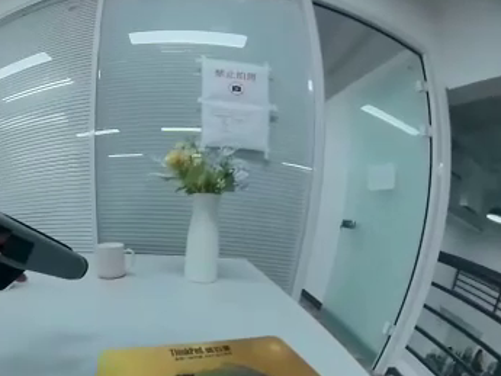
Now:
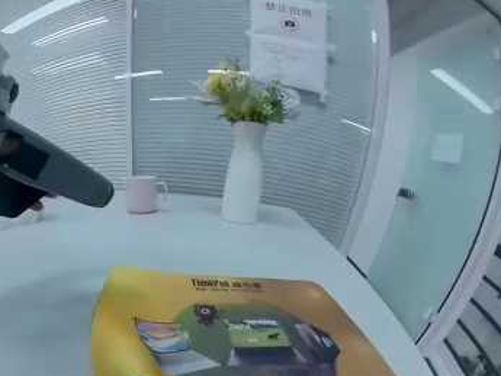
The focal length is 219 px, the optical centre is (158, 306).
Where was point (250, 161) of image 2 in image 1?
[208, 228]
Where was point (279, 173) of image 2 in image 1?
[232, 226]
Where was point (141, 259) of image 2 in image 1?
[120, 331]
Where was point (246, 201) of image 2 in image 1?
[206, 262]
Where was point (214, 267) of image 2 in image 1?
[186, 335]
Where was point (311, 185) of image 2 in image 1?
[262, 234]
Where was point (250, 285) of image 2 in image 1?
[220, 348]
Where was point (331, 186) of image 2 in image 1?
[280, 232]
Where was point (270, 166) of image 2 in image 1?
[224, 220]
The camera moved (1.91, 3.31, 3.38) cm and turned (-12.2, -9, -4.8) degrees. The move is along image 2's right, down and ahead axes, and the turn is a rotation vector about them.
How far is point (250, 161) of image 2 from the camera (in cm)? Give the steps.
In image 1: (208, 228)
Lens distortion: too large to triangulate
Depth by eye ≈ 41.6 cm
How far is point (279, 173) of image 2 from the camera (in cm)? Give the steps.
In image 1: (232, 226)
Lens distortion: too large to triangulate
Depth by eye ≈ 80.6 cm
